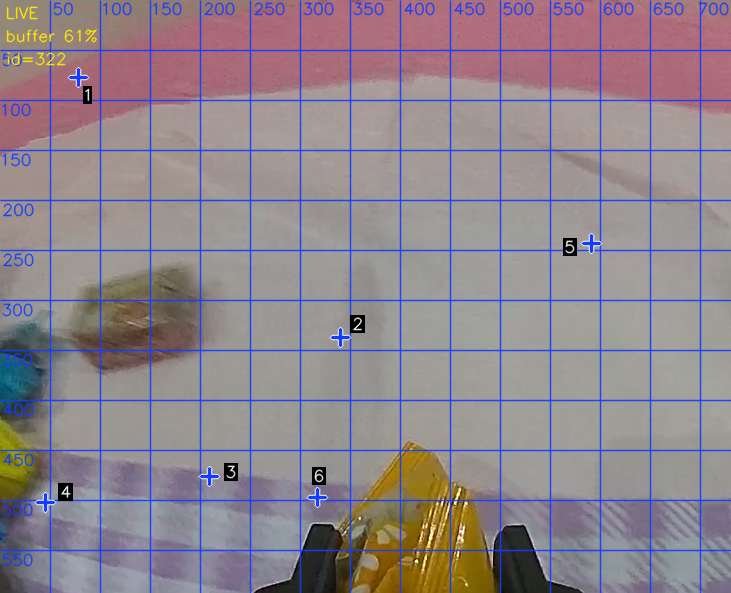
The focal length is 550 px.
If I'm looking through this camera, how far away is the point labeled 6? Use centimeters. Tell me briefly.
It's about 16.4 cm away.
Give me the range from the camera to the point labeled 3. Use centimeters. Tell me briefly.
Depth: 17.4 cm.
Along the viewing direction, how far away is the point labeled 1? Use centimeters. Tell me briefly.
The point labeled 1 sits about 43.5 cm away.
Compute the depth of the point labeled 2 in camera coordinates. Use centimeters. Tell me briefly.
Estimated at 20.1 cm.
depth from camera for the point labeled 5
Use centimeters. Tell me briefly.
It's 21.3 cm away.
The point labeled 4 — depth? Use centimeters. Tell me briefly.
Somewhere near 17.7 cm.
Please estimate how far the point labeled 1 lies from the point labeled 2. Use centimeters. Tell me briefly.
Somewhere around 41.6 cm.
